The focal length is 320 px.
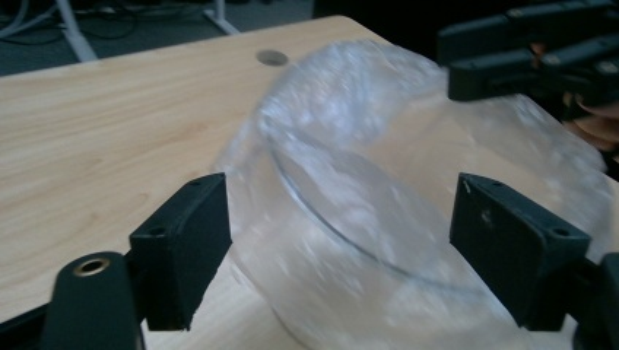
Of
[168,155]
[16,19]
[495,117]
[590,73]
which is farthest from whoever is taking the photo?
[16,19]

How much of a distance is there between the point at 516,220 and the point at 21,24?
2.154m

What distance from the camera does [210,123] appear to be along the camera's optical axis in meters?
0.371

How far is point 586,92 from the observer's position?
0.510 ft

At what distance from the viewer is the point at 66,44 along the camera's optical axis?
1523 millimetres

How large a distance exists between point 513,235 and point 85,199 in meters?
0.318

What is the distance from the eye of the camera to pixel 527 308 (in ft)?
0.231

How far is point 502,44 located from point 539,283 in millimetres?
187

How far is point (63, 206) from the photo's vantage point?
0.268 meters

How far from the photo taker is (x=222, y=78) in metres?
0.436

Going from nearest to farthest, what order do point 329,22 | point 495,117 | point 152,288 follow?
1. point 152,288
2. point 495,117
3. point 329,22

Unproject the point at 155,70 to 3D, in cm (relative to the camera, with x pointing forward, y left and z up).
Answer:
(41.8, 20.5, 13.9)

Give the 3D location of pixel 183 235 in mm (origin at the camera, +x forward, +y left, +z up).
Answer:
(70, 28, -13)

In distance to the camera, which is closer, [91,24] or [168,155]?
[168,155]

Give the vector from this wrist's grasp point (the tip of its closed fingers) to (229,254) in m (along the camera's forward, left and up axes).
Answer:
(0.152, 0.077, -0.059)

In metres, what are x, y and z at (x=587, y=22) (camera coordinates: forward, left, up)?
(0.184, -0.162, 0.089)

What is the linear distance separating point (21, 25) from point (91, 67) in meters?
1.666

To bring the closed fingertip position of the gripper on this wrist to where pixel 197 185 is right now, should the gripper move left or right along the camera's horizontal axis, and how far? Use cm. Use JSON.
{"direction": "left", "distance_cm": 4.1}

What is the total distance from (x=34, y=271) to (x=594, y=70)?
0.368 meters

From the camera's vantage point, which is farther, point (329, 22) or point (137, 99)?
point (329, 22)

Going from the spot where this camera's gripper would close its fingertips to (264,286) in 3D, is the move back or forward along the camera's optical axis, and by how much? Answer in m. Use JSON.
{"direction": "forward", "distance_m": 0.135}

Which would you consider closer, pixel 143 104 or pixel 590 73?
pixel 590 73

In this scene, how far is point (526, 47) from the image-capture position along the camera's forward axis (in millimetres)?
202

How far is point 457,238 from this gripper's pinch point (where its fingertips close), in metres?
0.041

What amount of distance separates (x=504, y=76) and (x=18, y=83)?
0.475 metres

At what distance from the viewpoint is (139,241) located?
65mm

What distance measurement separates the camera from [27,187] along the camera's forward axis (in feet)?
0.899
